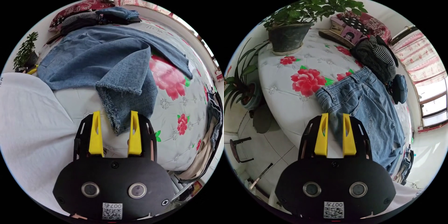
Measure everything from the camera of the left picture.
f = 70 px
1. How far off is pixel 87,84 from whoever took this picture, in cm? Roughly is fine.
The depth is 25 centimeters.
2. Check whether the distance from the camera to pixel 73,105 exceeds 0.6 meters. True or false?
False.
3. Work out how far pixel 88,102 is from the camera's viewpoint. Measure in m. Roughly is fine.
Somewhere near 0.25 meters.
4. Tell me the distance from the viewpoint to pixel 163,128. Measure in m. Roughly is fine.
0.23 meters, roughly.
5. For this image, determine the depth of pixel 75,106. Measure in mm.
The depth is 254 millimeters.
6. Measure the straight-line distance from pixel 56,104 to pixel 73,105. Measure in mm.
Looks like 112 millimeters.
